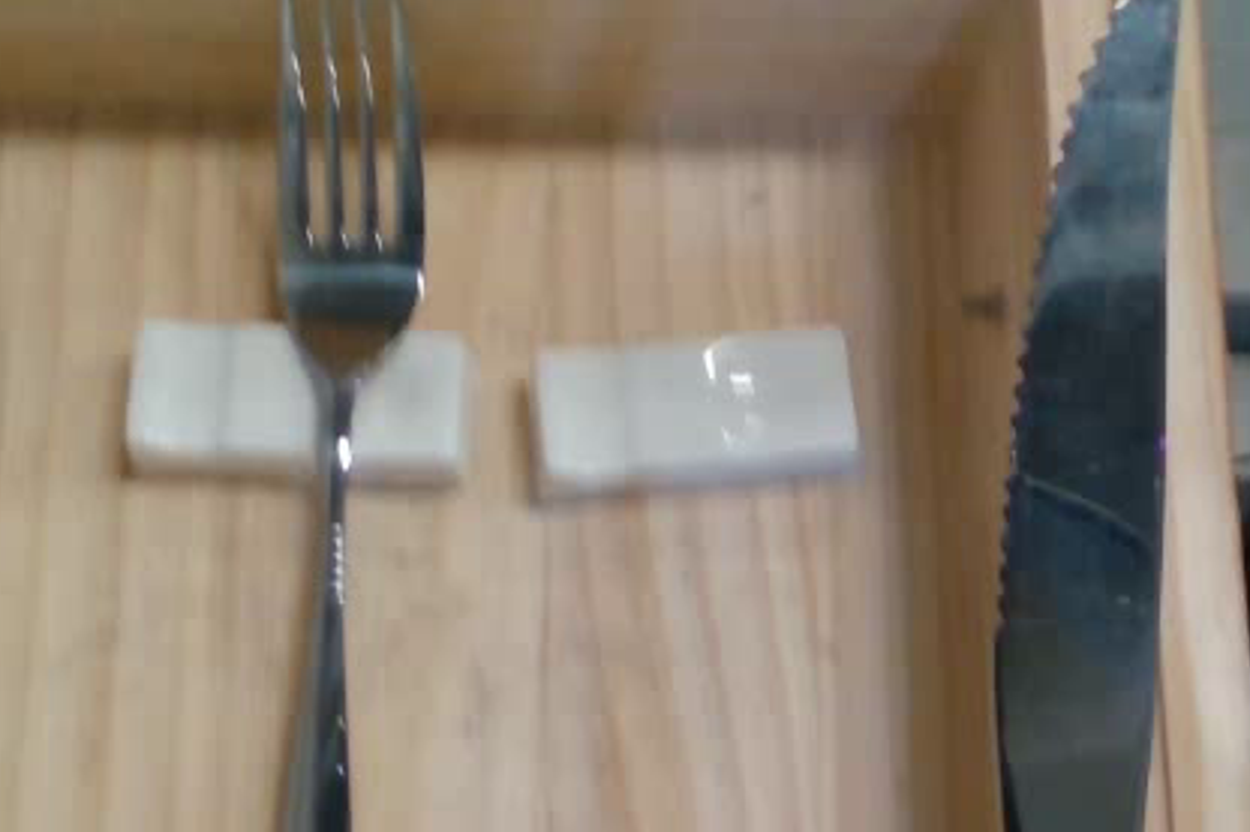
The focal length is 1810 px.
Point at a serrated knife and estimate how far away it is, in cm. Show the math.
Position in the image: (1089, 521)
Edge pixels: (1019, 405), (1163, 410)
Size in pixels = √((1163 − 1019)² + (410 − 405)²) = 144 px
Real size ≈ 1.4 cm
Distance from the camera = focal length × real size / size in pixels = 1810 × 1.4 / 144 = 17.6 cm
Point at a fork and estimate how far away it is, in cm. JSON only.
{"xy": [335, 578], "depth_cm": 41.2}
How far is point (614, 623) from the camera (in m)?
0.42
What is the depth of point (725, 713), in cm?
41.7
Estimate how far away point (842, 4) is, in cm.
40.8
